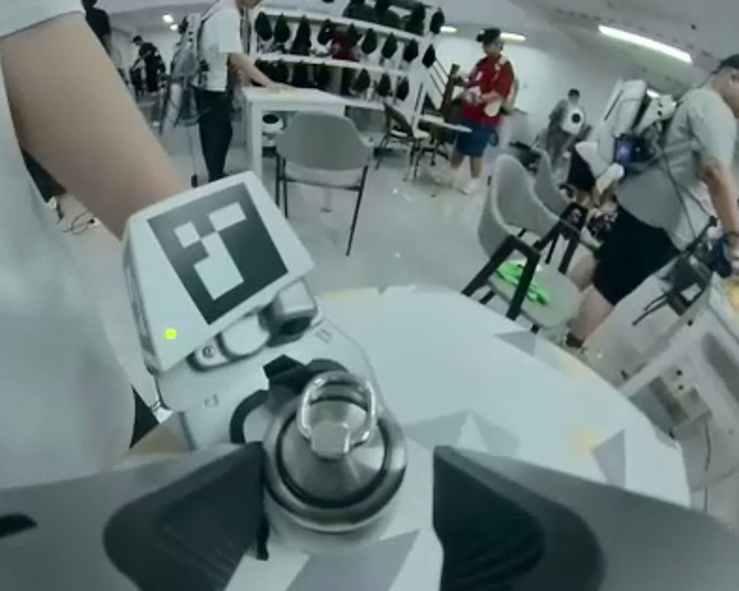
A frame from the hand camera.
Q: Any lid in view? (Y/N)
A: Y
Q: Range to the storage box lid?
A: storage box lid not found
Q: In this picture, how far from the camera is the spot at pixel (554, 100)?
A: roughly 356.2 centimetres
